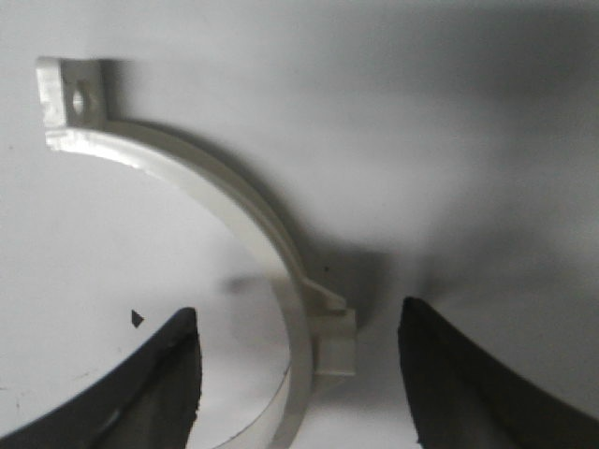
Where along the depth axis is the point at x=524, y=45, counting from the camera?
around 11.7 centimeters
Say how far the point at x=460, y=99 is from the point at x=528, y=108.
around 1.8 centimeters
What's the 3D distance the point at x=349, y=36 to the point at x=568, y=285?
around 9.4 centimeters
